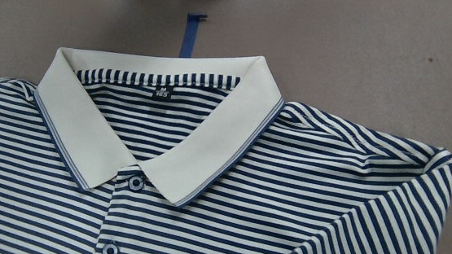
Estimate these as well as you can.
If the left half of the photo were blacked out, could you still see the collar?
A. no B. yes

A. no

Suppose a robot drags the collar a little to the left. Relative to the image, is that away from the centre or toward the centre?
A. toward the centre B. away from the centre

B. away from the centre

